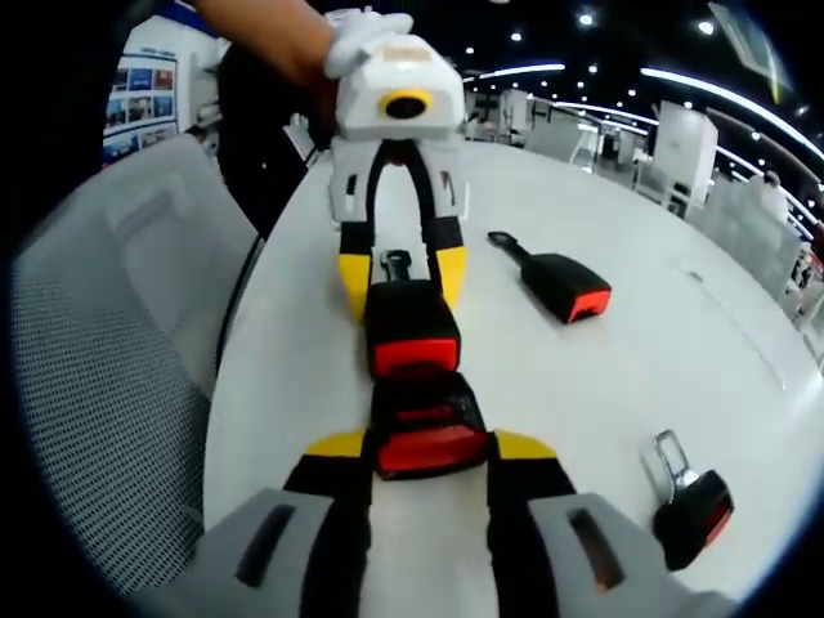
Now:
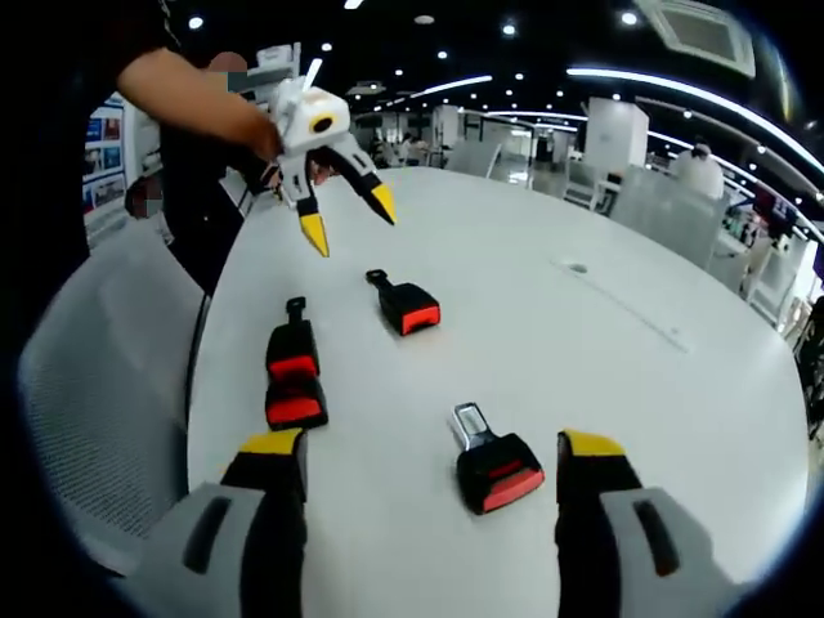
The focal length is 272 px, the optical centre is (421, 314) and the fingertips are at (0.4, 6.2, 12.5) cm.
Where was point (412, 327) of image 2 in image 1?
[578, 314]
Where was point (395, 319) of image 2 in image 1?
[557, 300]
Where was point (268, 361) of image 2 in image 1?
[370, 334]
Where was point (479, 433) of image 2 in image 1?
[681, 471]
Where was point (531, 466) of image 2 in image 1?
[728, 511]
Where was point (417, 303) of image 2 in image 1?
[587, 282]
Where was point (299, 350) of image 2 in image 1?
[430, 329]
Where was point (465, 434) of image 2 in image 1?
[669, 472]
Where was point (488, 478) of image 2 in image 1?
[704, 530]
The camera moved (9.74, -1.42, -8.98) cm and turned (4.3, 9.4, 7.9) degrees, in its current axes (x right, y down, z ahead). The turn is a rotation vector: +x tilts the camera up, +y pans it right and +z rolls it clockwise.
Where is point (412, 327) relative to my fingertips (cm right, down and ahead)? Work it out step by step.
Match in image 1: (578, 314)
Lens distortion: too large to triangulate
Depth by eye ≈ 28.9 cm
Right of the camera = (x − centre x) × depth ÷ focal length = (412 − 421) × 28.9 ÷ 272 = -1.0 cm
Down from the camera = (y − centre y) × depth ÷ focal length = (327 − 314) × 28.9 ÷ 272 = 1.4 cm
Offset = (right, down, depth) − fingertips = (-1.0, 1.4, 28.9) − (0.4, 6.2, 12.5) = (-1.4, -4.8, 16.4) cm
Between the fingers? no
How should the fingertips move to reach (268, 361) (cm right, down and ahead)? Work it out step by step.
Match in image 1: (370, 334)
Lens distortion: too large to triangulate
Depth by eye ≈ 21.6 cm
Right of the camera ≈ -13.8 cm
Down from the camera ≈ 4.2 cm
Offset = (right, down, depth) − fingertips = (-13.8, 4.2, 21.6) − (0.4, 6.2, 12.5) = (-14.2, -2.0, 9.1) cm
Between the fingers? no
